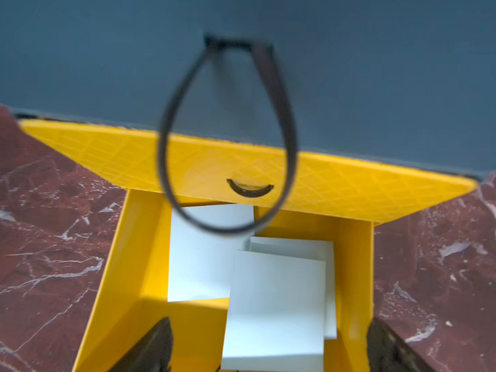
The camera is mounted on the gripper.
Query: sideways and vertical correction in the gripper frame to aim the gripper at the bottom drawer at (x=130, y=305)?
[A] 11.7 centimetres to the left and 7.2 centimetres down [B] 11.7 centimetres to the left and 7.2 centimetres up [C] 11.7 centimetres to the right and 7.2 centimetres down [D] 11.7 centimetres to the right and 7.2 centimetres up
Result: A
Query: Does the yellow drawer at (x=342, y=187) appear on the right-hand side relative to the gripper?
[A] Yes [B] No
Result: A
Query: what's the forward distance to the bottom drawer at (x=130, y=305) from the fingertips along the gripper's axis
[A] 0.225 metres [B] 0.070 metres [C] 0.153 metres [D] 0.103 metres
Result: B
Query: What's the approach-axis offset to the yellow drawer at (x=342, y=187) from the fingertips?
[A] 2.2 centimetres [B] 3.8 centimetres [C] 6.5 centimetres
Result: B
